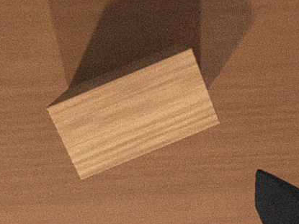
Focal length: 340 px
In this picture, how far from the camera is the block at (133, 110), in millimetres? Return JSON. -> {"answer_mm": 245}
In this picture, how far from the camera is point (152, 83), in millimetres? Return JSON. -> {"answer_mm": 241}
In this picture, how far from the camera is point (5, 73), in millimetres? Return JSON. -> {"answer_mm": 315}
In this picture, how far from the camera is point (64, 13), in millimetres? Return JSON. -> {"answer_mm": 304}
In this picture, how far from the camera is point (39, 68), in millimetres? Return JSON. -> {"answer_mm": 315}
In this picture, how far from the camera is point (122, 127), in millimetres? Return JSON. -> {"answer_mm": 248}
